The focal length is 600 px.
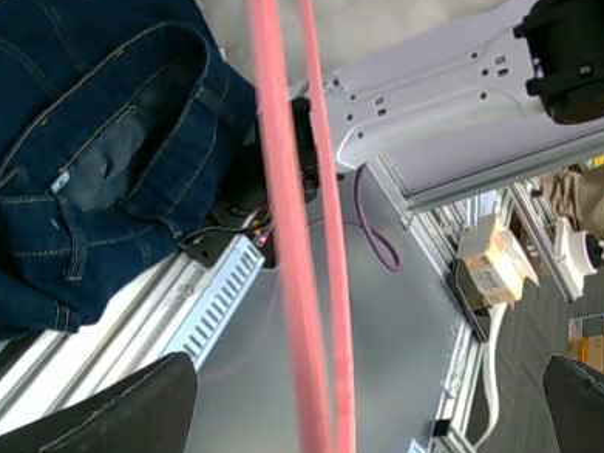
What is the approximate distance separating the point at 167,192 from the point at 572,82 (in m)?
0.352

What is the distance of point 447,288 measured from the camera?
0.980m

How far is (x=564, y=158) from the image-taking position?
80.4 cm

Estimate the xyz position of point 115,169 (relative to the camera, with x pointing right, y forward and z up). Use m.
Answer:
(-0.152, 0.525, 0.046)

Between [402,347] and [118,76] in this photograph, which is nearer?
[118,76]

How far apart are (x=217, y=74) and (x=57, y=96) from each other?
133 millimetres

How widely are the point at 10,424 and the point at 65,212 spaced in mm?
154

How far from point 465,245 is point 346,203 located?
0.319 metres

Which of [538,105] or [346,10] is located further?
[346,10]

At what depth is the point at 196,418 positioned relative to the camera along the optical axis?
552 millimetres

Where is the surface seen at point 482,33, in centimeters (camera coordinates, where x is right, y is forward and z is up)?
(22.1, 73.1, 23.5)

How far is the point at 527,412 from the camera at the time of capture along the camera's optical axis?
9.788ft

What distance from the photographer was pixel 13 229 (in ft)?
1.370

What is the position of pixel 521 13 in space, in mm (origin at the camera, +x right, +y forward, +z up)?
(258, 702, 251)

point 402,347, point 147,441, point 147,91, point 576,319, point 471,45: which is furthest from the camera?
point 576,319

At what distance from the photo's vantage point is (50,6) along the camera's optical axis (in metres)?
0.513

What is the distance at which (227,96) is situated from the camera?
1.912 feet

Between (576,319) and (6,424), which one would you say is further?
(576,319)

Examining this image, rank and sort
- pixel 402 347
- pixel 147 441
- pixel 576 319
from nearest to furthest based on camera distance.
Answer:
pixel 147 441
pixel 402 347
pixel 576 319

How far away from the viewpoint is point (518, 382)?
299.4 cm

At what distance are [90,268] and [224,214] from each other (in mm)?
196

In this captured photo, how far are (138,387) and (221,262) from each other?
0.515m

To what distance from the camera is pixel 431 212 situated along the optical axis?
1.006 m
